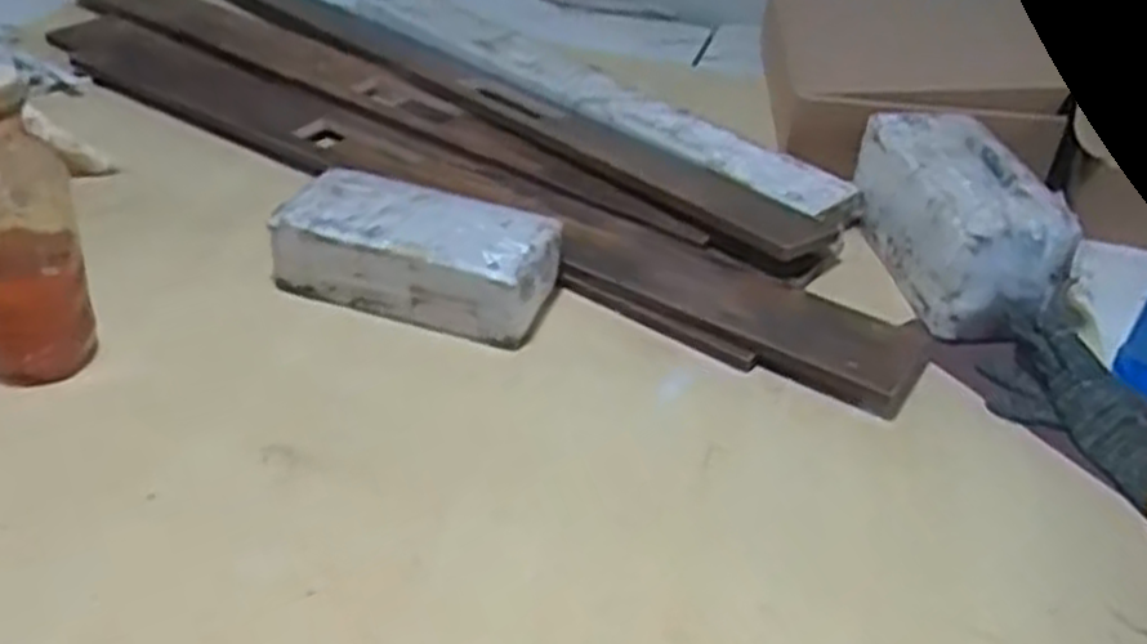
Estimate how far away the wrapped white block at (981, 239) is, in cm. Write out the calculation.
Opposite edges: (860, 225), (1081, 226)
Physical size ≈ 18.4 cm
Size in the image = sqrt((1081 - 860)^2 + (226 - 225)^2) = 221 px
Focal length ≈ 1000 px
Distance from the camera = focal length * physical size / size in the image = 1000 * 18.4 / 221 = 83.3 cm
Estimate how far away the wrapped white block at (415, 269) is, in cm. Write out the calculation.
Opposite edges: (268, 218), (552, 288)
Physical size ≈ 22.6 cm
Size in the image = sqrt((552 - 268)^2 + (288 - 218)^2) = 292 px
Distance from the camera = focal length * physical size / size in the image = 1000 * 22.6 / 292 = 77.4 cm
